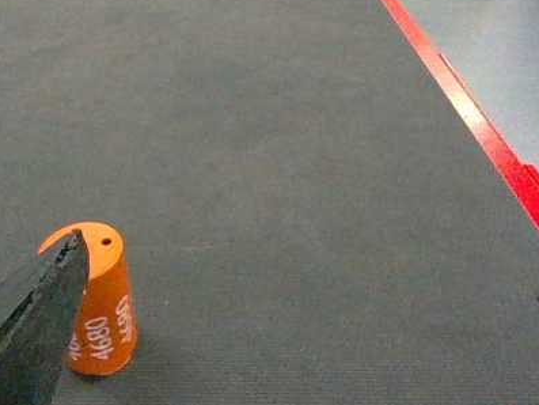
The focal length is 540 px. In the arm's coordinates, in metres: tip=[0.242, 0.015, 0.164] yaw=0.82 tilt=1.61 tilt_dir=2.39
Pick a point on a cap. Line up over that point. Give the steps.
Cap: pixel (102, 301)
Where the gripper would land: below the picture
Offset right in the picture ≈ -0.086 m
Offset up in the picture ≈ 0.125 m
Picture right, in the arm's axes = (cos(yaw), sin(yaw)) = (cos(0.82), sin(0.82)) = (0.682, 0.731)
Picture up, in the arm's axes = (-sin(yaw), cos(yaw)) = (-0.731, 0.682)
Move = offset right · picture right + offset up · picture up = -0.086 · (0.682, 0.731) + 0.125 · (-0.731, 0.682) = (-0.150, 0.022) m
Goal = tip + move = (0.242, 0.015) + (-0.150, 0.022) = (0.092, 0.037) m
Length of the move = √((-0.150)² + 0.022²) = 0.152 m
Lined up before the move (within 0.02 m)? 0.152 ≥ 0.02, so no
